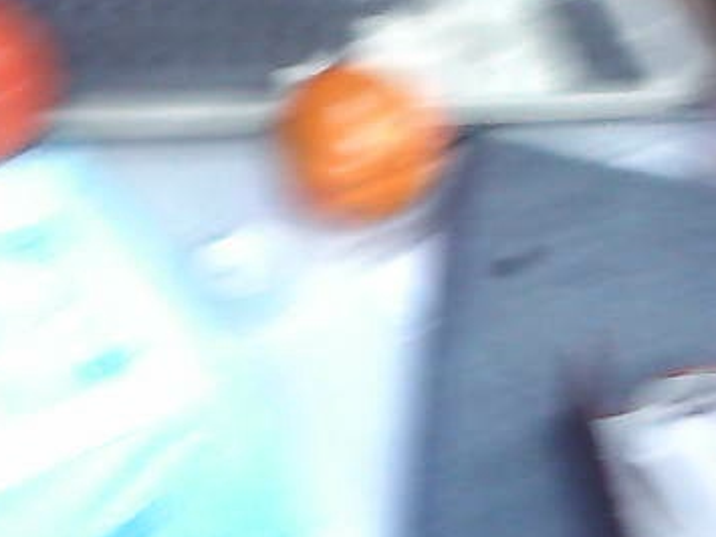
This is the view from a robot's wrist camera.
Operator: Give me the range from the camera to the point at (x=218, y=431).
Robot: ~32.1 centimetres
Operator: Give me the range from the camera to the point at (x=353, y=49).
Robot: ~49.6 centimetres
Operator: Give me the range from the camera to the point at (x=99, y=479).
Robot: ~30.3 centimetres
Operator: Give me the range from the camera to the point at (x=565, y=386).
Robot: ~37.2 centimetres
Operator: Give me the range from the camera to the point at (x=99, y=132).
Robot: ~45.1 centimetres
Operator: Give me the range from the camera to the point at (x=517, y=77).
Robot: ~51.1 centimetres
